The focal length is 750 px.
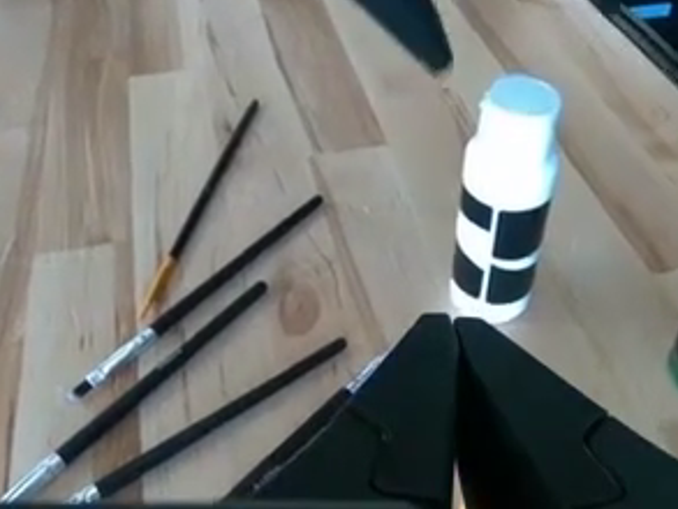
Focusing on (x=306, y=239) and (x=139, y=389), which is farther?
(x=306, y=239)

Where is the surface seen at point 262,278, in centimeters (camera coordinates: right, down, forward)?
(-3.2, 1.0, 32.7)

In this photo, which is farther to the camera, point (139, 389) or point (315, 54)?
point (315, 54)

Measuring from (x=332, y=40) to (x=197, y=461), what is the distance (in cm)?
30.0

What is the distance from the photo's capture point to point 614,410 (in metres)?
0.274

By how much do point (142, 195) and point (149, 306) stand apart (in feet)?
0.244

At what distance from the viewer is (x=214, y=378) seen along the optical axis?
290 millimetres

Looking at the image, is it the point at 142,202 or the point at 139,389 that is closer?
the point at 139,389

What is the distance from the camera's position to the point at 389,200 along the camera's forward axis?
0.363m

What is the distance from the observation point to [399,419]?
0.073 m

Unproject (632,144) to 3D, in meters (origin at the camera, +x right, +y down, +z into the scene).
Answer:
(0.157, -0.059, 0.390)

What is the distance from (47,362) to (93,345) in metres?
0.018

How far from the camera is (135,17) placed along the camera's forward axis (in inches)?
19.82

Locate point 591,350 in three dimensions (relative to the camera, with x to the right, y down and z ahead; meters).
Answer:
(0.101, 0.038, 0.294)

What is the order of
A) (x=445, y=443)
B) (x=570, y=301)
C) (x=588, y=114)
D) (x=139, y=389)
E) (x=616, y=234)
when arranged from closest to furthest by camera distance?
(x=445, y=443) < (x=139, y=389) < (x=570, y=301) < (x=616, y=234) < (x=588, y=114)

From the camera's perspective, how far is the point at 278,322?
30.9 centimetres

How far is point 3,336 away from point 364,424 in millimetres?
273

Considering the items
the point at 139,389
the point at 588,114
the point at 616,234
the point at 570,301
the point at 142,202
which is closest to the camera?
the point at 139,389

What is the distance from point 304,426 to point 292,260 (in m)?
0.088

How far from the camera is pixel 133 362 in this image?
0.974 feet

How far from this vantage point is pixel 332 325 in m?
0.308

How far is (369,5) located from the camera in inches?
8.80
